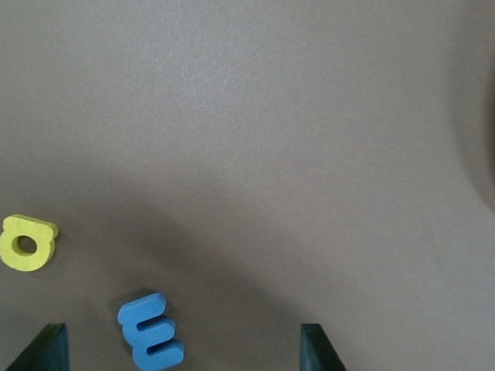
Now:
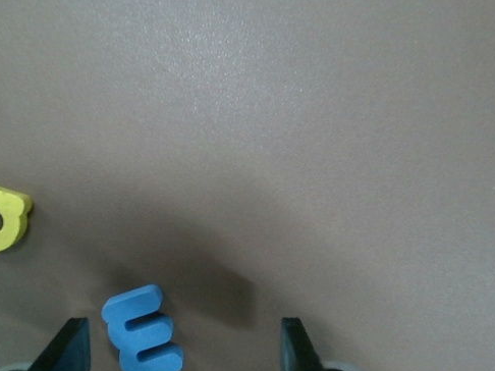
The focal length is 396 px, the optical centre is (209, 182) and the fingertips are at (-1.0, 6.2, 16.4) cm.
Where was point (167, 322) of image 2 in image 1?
[170, 323]
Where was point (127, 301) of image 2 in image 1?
[138, 307]
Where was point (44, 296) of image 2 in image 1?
[71, 305]
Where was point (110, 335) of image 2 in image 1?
[125, 335]
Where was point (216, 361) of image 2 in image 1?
[211, 353]
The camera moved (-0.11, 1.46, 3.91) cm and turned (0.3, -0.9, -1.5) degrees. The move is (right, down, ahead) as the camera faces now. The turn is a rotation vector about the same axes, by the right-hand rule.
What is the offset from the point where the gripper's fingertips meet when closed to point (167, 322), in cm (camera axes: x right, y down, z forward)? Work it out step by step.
Match in image 1: (170, 323)
Lens distortion: small
Corrected for the turn = (170, 323) rotated by (-0.3, 0.9, 1.5) degrees = (173, 324)
Shift in x = 173 - 167 = 6 px, too small to triangulate
Depth by eye ≈ 16.3 cm
Right of the camera = (x - centre x) × depth / focal length = (167 - 209) × 16.3 / 396 = -1.7 cm
Down from the camera = (y - centre y) × depth / focal length = (322 - 182) × 16.3 / 396 = 5.8 cm
From the fingertips = (right, down, depth) - fingertips = (-1.7, 5.8, 16.3) - (-1.0, 6.2, 16.4) = (-0.7, -0.4, -0.1) cm
If I closed now, would that point be between the fingertips? yes
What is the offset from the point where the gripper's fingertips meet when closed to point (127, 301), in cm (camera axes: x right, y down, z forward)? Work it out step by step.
Match in image 1: (138, 307)
Lens distortion: small
Corrected for the turn = (138, 307) rotated by (-0.3, 0.9, 1.5) degrees = (141, 307)
Shift in x = 141 - 127 = 14 px
Pixels from centre = 141 - 209 = -68 px
Depth = (focal length × move right - pixels from centre × move ahead) / shift = (396 × (-0.11) - (-68) × 3.91) / 14 = (-43.56 - (-265.88)) / 14 = 222.32 / 14 = 15.9 cm
Right of the camera = (x - centre x) × depth / focal length = (127 - 209) × 15.9 / 396 = -3.3 cm
Down from the camera = (y - centre y) × depth / focal length = (301 - 182) × 15.9 / 396 = 4.8 cm
From the fingertips = (right, down, depth) - fingertips = (-3.3, 4.8, 15.9) - (-1.0, 6.2, 16.4) = (-2.3, -1.4, -0.5) cm
If I closed now, would that point be between the fingertips? maybe
